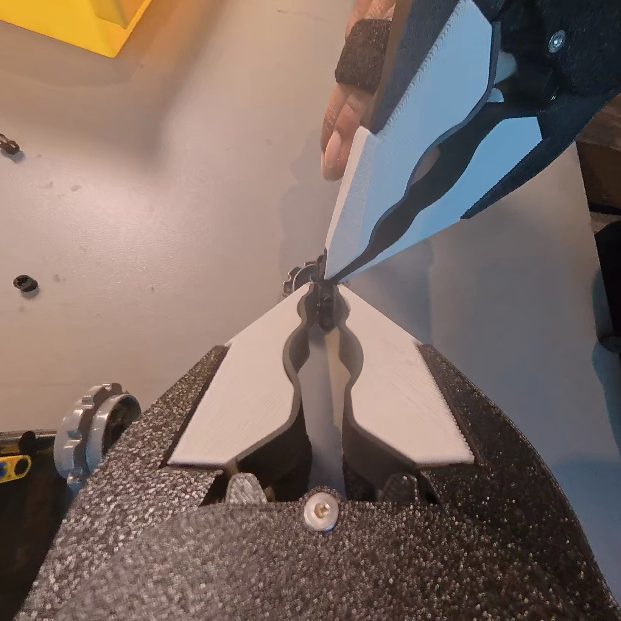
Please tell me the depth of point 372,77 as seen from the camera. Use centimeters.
10.8 centimeters
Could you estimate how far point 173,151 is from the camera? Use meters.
0.197 meters
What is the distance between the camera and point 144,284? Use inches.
6.6 inches
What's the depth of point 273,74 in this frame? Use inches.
9.2 inches
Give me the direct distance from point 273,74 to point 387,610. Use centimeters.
29.1 centimeters
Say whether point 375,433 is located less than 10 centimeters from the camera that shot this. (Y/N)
Y
